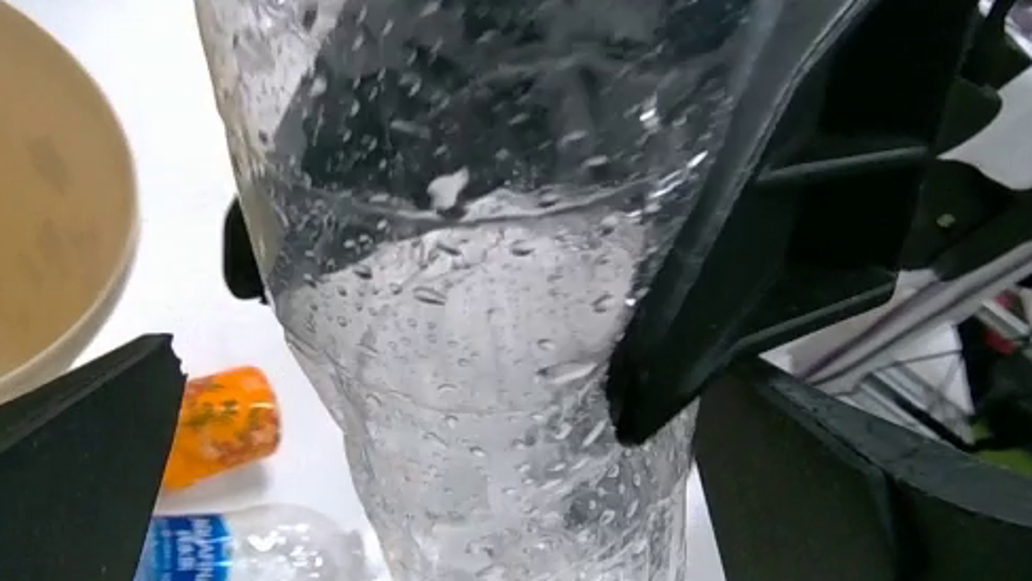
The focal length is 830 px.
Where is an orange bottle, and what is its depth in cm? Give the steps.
Pixel: (229, 408)
Opposite edges: (203, 379), (226, 469)
Size in pixels = sqrt((226 - 203)**2 + (469 - 379)**2) = 93 px
Real size ~ 5.9 cm
Depth = focal length * real size / size in pixels = 830 * 5.9 / 93 = 52.7 cm
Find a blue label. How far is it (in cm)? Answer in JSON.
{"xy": [187, 550], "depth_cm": 46.0}
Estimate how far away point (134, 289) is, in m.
0.601
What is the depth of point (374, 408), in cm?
9.6
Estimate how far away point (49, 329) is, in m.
0.439
